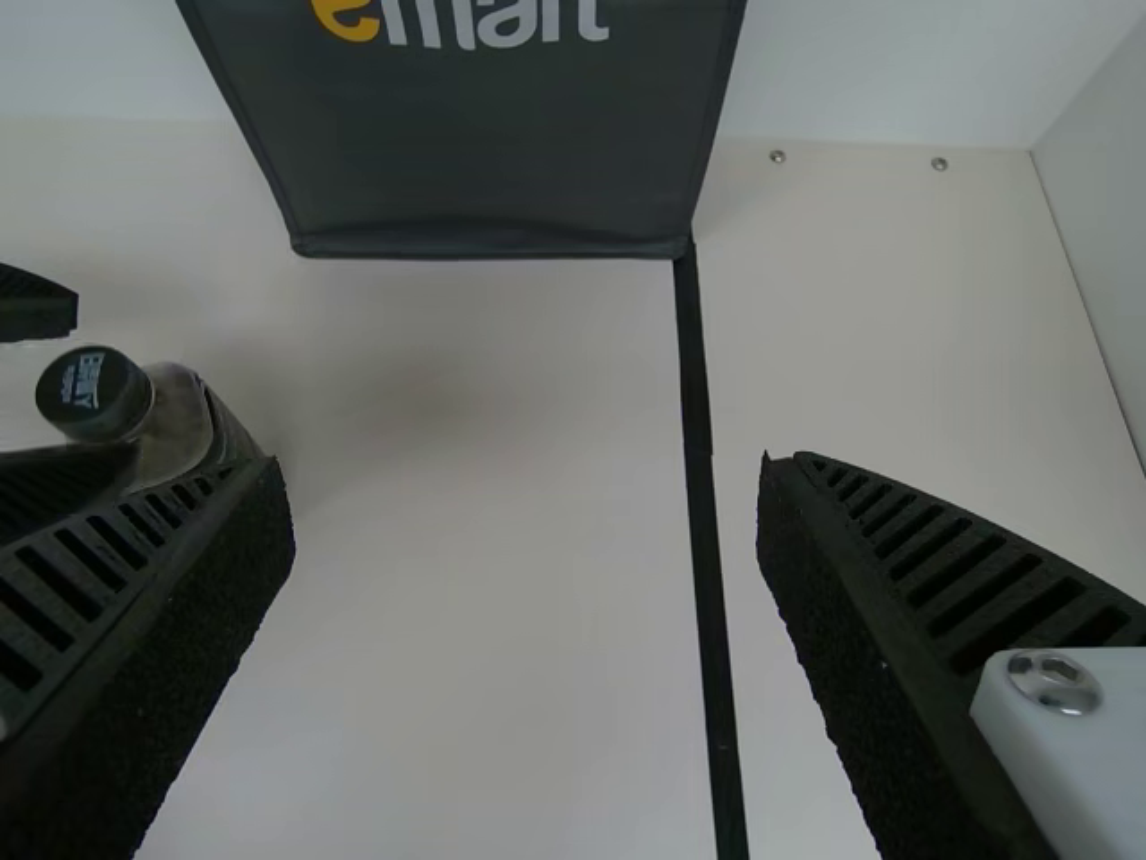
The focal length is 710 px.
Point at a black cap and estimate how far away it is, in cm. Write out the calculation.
Location: (94, 393)
Edge pixels: (54, 361), (133, 427)
Size in pixels = sqrt((133 - 54)^2 + (427 - 361)^2) = 103 px
Physical size: about 4.2 cm
Depth = focal length * physical size / size in pixels = 710 * 4.2 / 103 = 29.0 cm
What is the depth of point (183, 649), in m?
0.082
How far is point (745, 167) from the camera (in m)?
0.582
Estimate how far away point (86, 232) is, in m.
0.525
